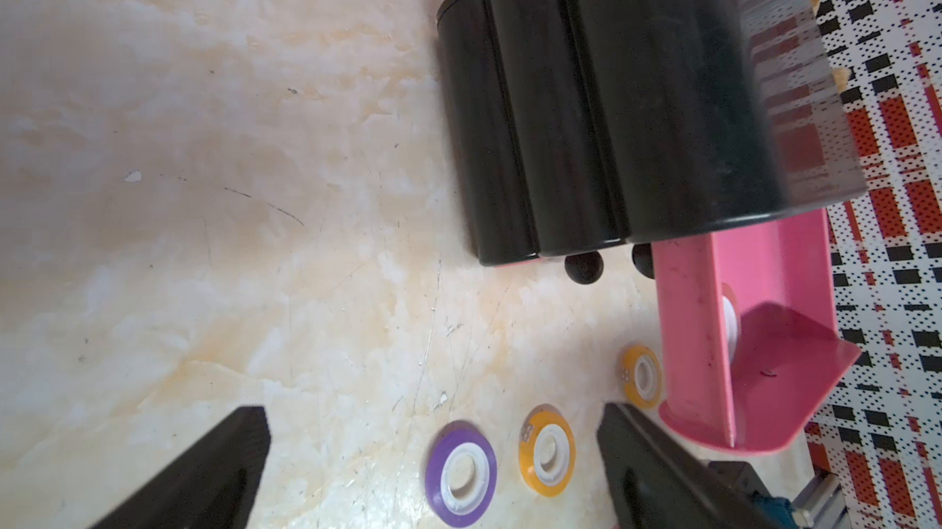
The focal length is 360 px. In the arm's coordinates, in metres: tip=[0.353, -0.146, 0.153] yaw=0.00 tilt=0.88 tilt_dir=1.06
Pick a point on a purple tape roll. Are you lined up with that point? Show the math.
Purple tape roll: at (461, 505)
Where the gripper would land if lowered straight down: (307, 370)
Offset right in the image ≈ 0.105 m
Offset up in the image ≈ -0.085 m
Image right, in the arm's axes = (cos(yaw), sin(yaw)) = (cos(0.00), sin(0.00)) = (1.000, 0.000)
Image up, in the arm's axes = (-sin(yaw), cos(yaw)) = (0.000, 1.000)
Move = offset right * image right + offset up * image up = 0.105 * (1.000, 0.000) + (-0.085) * (0.000, 1.000) = (0.105, -0.085) m
Goal = tip + move = (0.353, -0.146) + (0.105, -0.085) = (0.458, -0.231) m
Length of the move = sqrt(0.105^2 + (-0.085)^2) = 0.135 m
Lined up (within 0.02 m)? 0.135 >= 0.02, so no
